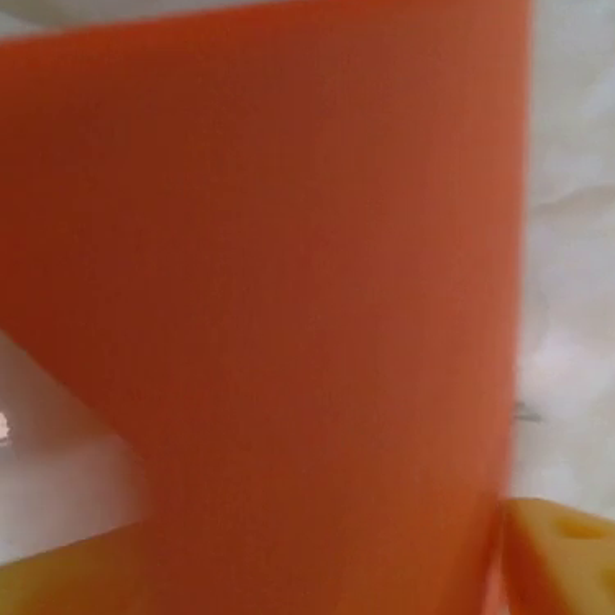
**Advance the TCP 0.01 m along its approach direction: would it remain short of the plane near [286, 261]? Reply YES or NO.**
YES

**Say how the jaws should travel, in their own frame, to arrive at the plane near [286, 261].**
left by 0.014 m / up by 0.031 m / forward by 0.026 m

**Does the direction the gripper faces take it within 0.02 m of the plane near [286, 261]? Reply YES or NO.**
NO

